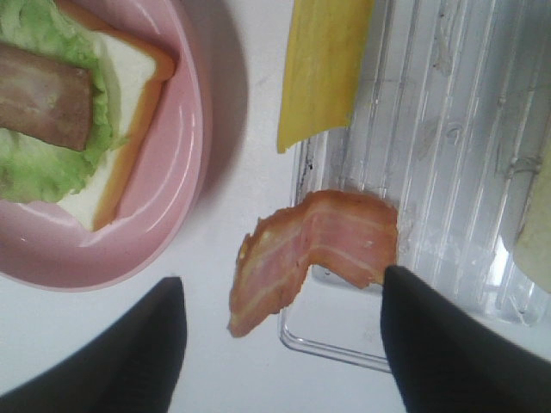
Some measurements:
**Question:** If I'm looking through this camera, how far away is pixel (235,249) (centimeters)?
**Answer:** Around 24.9 cm.

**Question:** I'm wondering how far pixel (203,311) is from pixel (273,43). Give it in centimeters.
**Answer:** Just about 16.2 cm.

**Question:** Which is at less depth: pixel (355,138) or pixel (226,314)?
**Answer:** The nearer one is pixel (355,138).

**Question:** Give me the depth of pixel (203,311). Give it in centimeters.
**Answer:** Its depth is about 26.6 cm.

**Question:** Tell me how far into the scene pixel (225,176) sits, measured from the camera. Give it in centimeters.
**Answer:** Close to 23.8 cm.

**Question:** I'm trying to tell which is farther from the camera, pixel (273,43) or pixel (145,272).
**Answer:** Pixel (145,272) is deeper.

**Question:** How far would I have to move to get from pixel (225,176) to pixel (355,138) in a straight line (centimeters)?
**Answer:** ~7.4 cm

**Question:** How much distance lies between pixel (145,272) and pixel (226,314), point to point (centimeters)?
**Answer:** Estimated: 5.7 cm.

